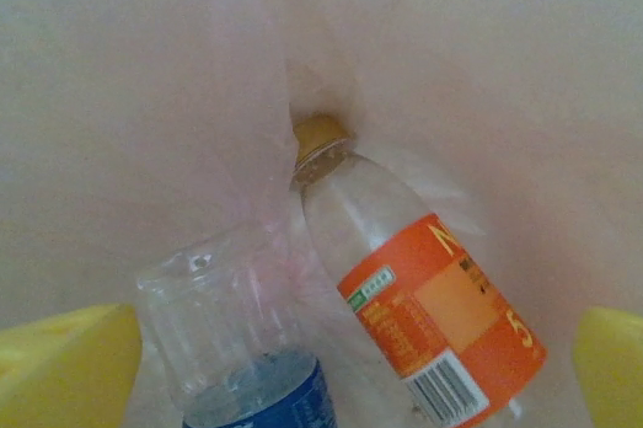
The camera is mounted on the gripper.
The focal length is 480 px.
Q: Would at least one of these be false in the camera view: 'the blue label located at [244, 373] is right of the gripper', 'the gripper is left of the blue label located at [244, 373]'?
1. no
2. yes
A: 2.
Q: If someone pokes the left side of the blue label located at [244, 373] from the camera's perspective, does it slide farther or closer with respect to the orange label located at [430, 313]?
1. closer
2. farther
A: 1.
